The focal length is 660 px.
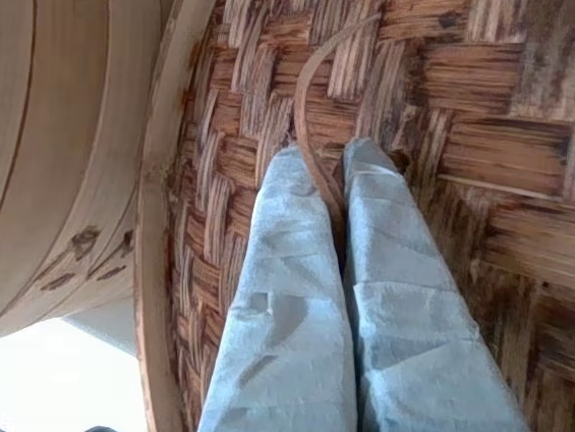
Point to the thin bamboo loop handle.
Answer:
[307,74]

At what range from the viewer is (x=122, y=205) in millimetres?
246

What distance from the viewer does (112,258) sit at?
10.39 inches

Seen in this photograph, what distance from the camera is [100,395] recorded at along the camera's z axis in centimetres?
38.9

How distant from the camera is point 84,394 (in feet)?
1.291

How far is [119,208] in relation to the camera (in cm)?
24.6
